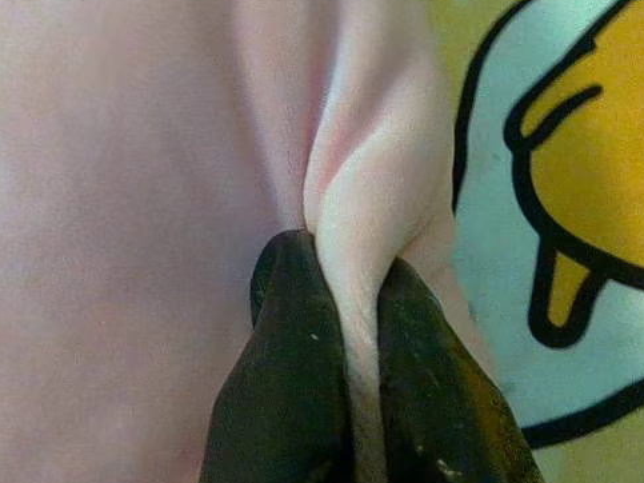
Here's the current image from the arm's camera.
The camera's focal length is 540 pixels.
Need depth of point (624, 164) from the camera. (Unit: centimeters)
16.3 centimeters

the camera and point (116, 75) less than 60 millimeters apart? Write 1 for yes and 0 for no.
0

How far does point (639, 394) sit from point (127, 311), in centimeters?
12.6 centimeters

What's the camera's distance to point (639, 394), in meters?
0.140 meters

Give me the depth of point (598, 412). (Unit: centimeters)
14.2 centimeters

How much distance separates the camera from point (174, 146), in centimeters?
9.5 centimeters

